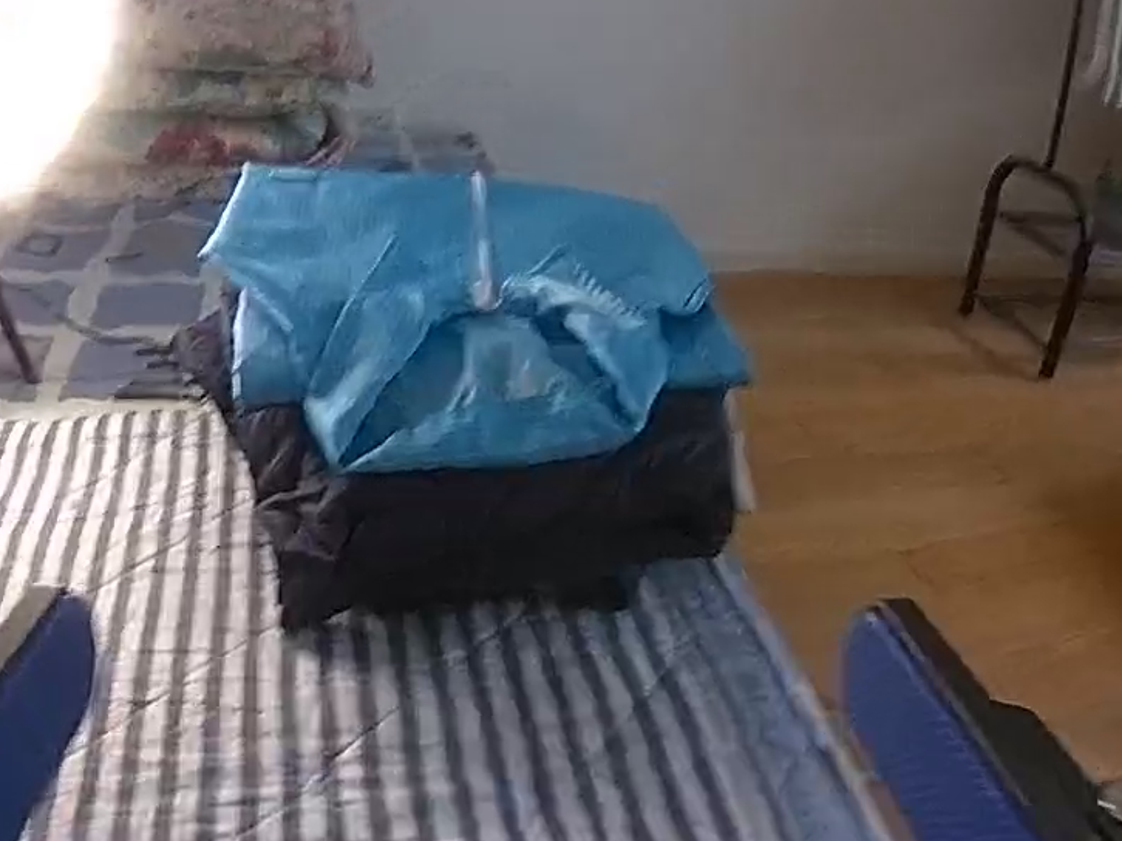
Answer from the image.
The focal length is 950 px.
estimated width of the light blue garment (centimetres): 32.9
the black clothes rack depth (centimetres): 172.1
